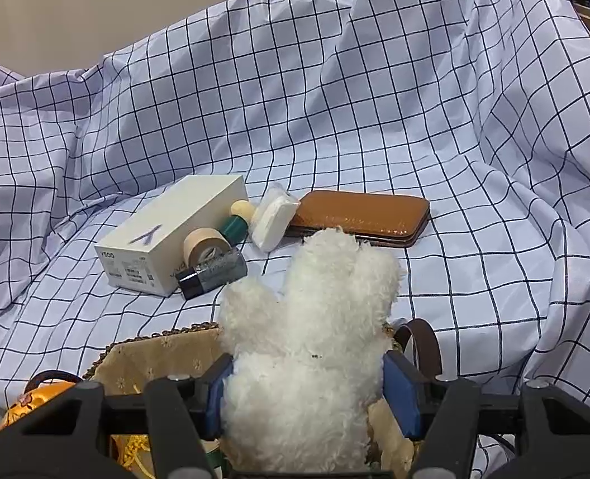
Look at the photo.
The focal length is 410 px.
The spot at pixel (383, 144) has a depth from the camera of 60.2 centimeters.
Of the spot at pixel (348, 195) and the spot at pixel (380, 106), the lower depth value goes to the spot at pixel (348, 195).
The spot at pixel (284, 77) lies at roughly 61.4 centimeters from the camera.
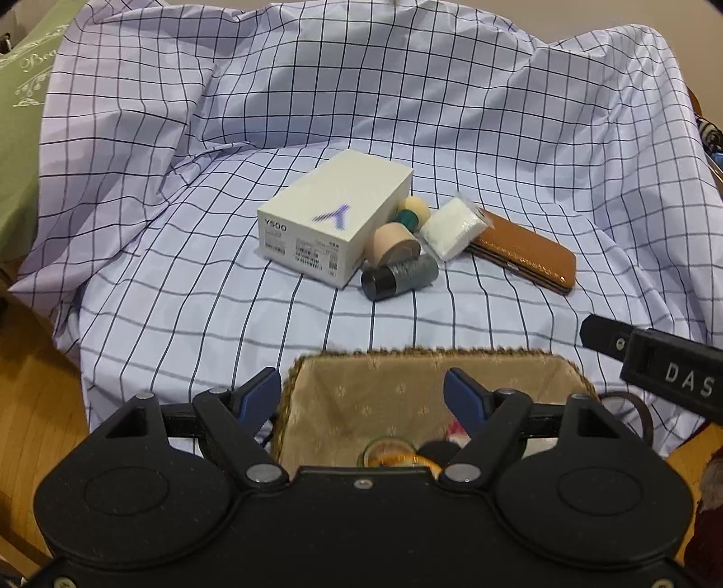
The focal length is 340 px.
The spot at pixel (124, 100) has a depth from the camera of 28.5 centimeters.
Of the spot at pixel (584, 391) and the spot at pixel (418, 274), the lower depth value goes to the spot at pixel (584, 391).
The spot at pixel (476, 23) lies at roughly 37.4 centimeters from the camera.
